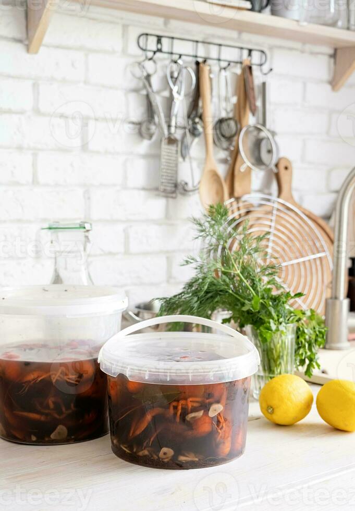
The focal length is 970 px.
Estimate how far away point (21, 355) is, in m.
1.247
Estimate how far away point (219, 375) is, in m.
1.194
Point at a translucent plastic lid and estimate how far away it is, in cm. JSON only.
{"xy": [180, 354], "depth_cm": 124.8}
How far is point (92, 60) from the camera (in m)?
1.790
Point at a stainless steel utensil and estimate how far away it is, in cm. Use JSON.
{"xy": [171, 137], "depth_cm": 186.4}
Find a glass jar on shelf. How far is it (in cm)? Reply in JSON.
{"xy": [70, 252], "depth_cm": 150.6}
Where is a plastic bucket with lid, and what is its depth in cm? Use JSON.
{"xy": [179, 393], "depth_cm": 118.3}
